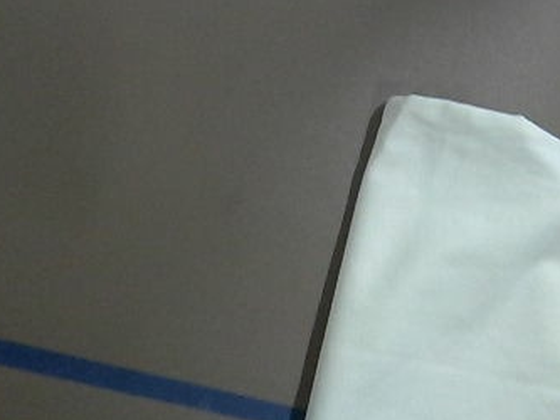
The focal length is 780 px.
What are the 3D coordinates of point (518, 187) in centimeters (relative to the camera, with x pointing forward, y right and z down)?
(39.5, 12.0, -1.2)

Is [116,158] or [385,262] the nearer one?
[116,158]

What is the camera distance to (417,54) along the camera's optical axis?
1.301ft

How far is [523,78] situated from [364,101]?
9.4cm

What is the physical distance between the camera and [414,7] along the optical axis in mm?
401

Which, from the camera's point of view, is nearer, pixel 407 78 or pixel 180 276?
pixel 180 276

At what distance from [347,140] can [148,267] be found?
4.45 inches

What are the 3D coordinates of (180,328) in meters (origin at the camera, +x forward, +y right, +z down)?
(0.333, -0.042, 0.050)

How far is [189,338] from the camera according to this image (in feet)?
1.09

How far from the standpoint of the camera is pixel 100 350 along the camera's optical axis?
1.057ft

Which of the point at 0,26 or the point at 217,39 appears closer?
the point at 0,26

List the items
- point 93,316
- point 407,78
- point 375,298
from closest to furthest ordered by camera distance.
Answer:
point 93,316 < point 375,298 < point 407,78

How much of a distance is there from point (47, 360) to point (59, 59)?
0.425 ft

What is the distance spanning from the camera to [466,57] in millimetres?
404

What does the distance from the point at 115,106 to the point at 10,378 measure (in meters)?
0.12

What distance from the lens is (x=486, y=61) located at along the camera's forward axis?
407 millimetres

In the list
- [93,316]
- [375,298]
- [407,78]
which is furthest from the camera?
[407,78]

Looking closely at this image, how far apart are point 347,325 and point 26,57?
0.18 metres

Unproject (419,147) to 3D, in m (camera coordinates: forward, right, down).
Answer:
(0.383, 0.068, -0.031)

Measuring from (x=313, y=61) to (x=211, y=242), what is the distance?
4.11 inches

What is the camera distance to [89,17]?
1.150ft

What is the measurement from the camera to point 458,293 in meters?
0.37

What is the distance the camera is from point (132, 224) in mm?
336
